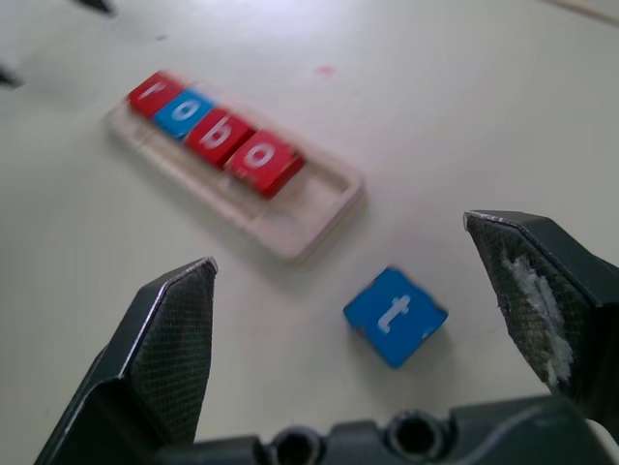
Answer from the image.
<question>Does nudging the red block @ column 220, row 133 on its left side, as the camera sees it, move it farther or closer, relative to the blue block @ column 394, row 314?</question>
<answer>Closer</answer>
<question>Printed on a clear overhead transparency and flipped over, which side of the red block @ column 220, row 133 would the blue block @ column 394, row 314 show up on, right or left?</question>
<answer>Left</answer>
